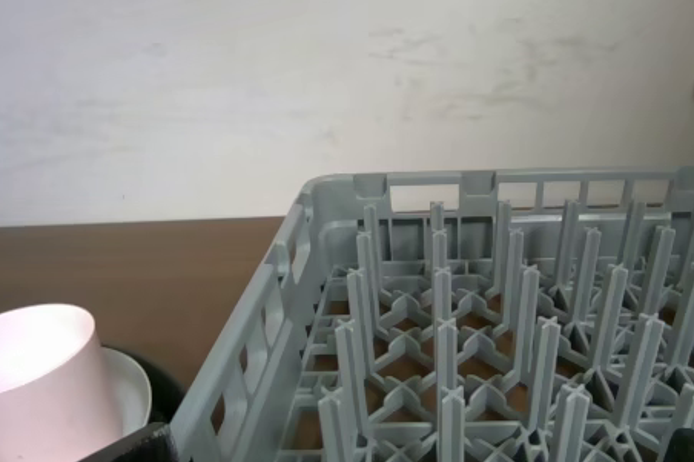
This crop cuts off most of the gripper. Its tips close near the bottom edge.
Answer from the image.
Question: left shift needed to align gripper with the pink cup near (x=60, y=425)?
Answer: yes

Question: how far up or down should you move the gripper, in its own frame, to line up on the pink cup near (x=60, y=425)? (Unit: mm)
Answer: down 107 mm

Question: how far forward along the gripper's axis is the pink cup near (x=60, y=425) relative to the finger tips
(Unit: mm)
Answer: about 124 mm

